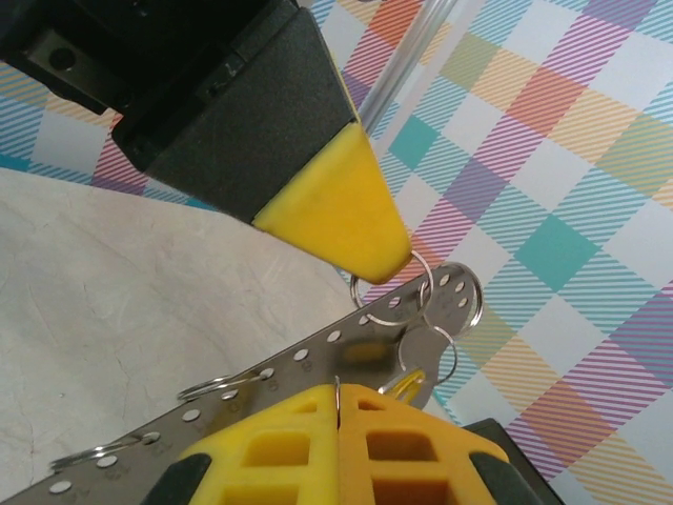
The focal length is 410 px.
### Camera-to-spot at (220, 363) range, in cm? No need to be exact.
49

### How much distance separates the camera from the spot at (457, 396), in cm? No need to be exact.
70

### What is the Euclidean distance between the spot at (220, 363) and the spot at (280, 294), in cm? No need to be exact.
21

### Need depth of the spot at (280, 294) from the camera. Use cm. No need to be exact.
69

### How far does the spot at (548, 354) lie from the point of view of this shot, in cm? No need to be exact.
62

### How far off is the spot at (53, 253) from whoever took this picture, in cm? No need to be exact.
49

